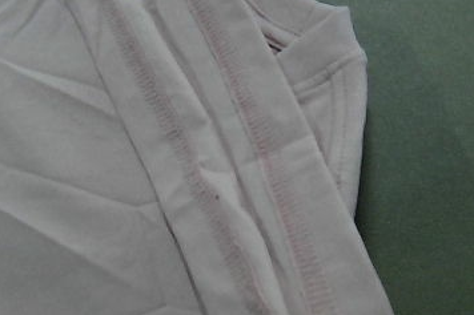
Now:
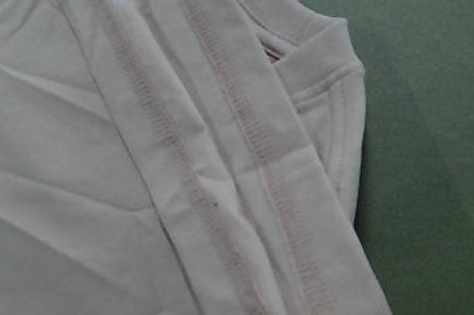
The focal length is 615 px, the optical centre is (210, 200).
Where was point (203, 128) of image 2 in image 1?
[206, 121]
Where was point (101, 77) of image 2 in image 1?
[107, 73]
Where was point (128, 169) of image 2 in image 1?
[134, 164]
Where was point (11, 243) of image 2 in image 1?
[17, 238]
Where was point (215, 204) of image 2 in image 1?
[221, 198]
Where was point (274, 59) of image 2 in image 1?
[277, 50]
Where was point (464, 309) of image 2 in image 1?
[469, 303]
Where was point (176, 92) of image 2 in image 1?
[182, 87]
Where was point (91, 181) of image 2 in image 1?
[97, 176]
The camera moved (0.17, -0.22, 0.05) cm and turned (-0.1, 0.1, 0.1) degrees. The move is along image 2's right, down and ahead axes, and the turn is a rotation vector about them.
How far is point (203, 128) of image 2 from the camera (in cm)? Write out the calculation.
In image 1: (206, 121)
Lens distortion: small
With the camera's turn undone = (206, 121) rotated by (0.1, -0.1, -0.1) degrees = (205, 120)
Disparity in y = 120 − 128 = -8 px, too small to triangulate
Depth ≈ 22.1 cm
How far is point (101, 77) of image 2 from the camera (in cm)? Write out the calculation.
In image 1: (107, 73)
Lens distortion: small
With the camera's turn undone = (107, 73) rotated by (0.1, -0.1, -0.1) degrees = (106, 72)
Disparity in x = 106 − 101 = 5 px, too small to triangulate
Depth ≈ 24.3 cm
